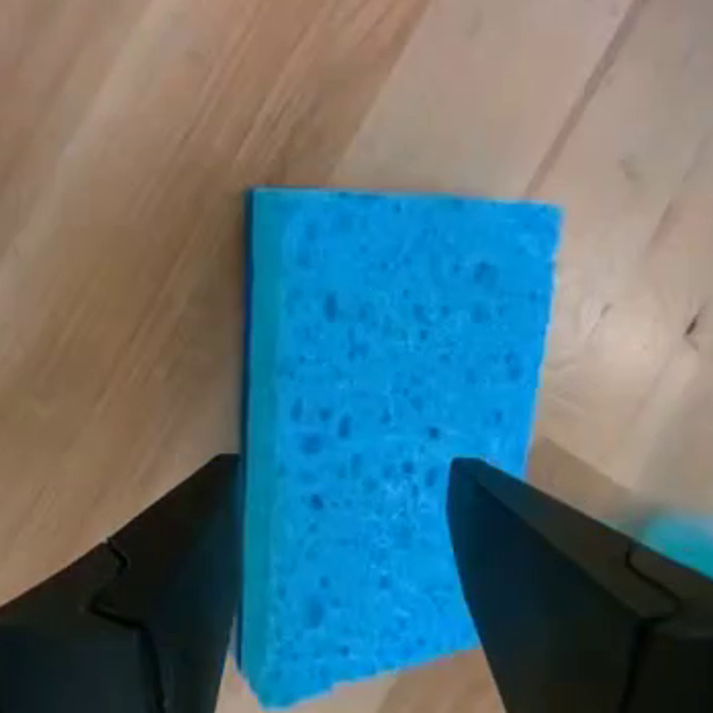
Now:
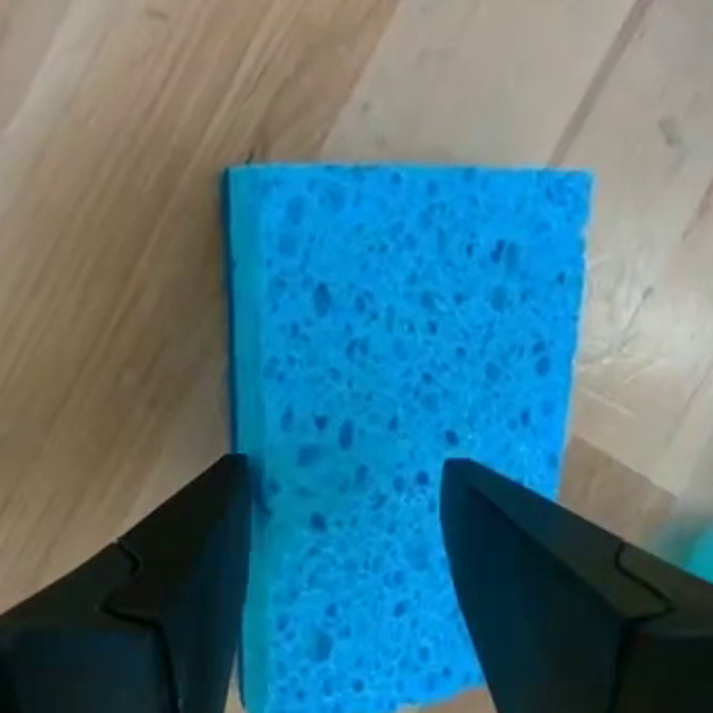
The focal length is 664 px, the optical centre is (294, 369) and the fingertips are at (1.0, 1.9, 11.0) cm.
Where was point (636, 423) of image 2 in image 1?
[594, 424]
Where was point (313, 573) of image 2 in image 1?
[311, 547]
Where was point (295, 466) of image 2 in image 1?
[300, 453]
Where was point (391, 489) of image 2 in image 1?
[380, 476]
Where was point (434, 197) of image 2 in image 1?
[427, 223]
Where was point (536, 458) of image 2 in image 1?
[506, 453]
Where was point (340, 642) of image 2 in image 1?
[330, 611]
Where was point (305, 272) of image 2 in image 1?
[317, 284]
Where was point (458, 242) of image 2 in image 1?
[447, 263]
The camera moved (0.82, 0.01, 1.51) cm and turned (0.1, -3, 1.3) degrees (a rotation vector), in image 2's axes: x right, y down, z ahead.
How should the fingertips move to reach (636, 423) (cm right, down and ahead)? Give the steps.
Same point in image 1: (594, 424)
Lens distortion: small
Corrected for the turn = (594, 424) rotated by (-0.1, 3, -1.3) degrees = (638, 419)
Shift in y = 419 − 423 = -4 px, too small to triangulate
Depth by eye ≈ 15.7 cm
Right of the camera = (x − centre x) × depth / focal length = (636 − 294) × 15.7 / 664 = 8.1 cm
Down from the camera = (y − centre y) × depth / focal length = (423 − 369) × 15.7 / 664 = 1.3 cm
From the fingertips = (right, down, depth) − fingertips = (8.1, 1.3, 15.7) − (1.0, 1.9, 11.0) = (7.1, -0.6, 4.7) cm
Is that point where the fingertips would close? no
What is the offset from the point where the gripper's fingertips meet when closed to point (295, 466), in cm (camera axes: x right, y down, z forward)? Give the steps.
Same point in image 1: (300, 453)
Lens distortion: small
Corrected for the turn = (300, 453) rotated by (-0.1, 3, -1.3) degrees = (337, 454)
Shift in x = 337 − 295 = 42 px
Pixels from centre = 337 − 294 = 43 px
Depth = (focal length × move right − pixels from centre × move ahead) / shift = (664 × 0.82 − 43 × 1.51) / 42 = (544.48 − 64.93) / 42 = 479.55 / 42 = 11.4 cm
Right of the camera = (x − centre x) × depth / focal length = (295 − 294) × 11.4 / 664 = 0.0 cm
Down from the camera = (y − centre y) × depth / focal length = (466 − 369) × 11.4 / 664 = 1.7 cm
From the fingertips = (right, down, depth) − fingertips = (0.0, 1.7, 11.4) − (1.0, 1.9, 11.0) = (-1.0, -0.2, 0.4) cm
Is that point where the fingertips would close? yes
